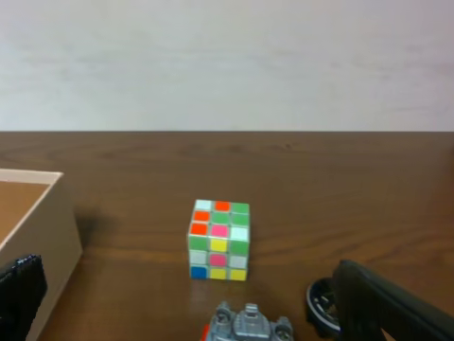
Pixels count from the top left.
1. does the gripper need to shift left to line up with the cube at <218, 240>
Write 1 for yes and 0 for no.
0
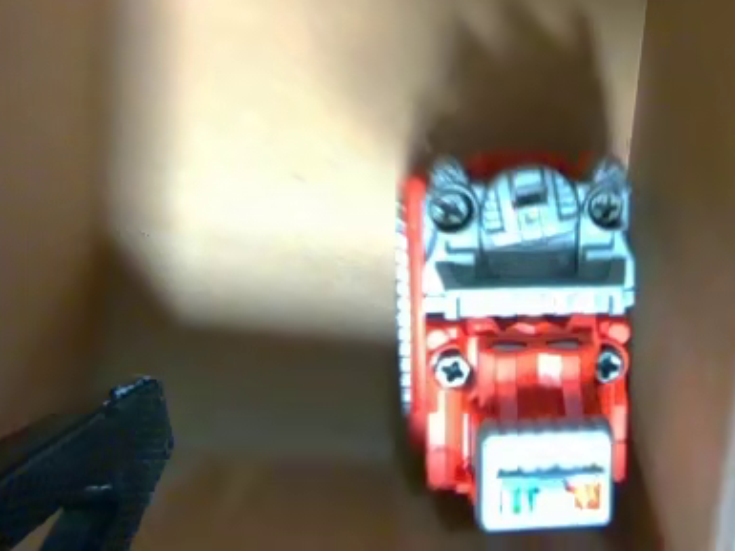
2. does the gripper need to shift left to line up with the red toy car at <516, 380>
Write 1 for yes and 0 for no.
0
